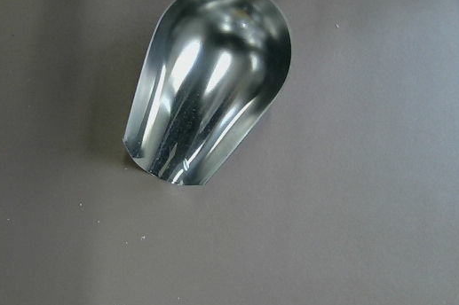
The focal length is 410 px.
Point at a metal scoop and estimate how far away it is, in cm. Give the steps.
Position in the image: (216, 66)
Edge pixels: (152, 36), (284, 80)
Size in pixels = √((284 - 152)² + (80 - 36)²) = 139 px
Actual size ≈ 9.6 cm
Distance from the camera = focal length × actual size / size in pixels = 410 × 9.6 / 139 = 28.3 cm
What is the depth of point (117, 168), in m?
0.313
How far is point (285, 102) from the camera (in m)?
0.323
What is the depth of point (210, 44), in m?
0.293
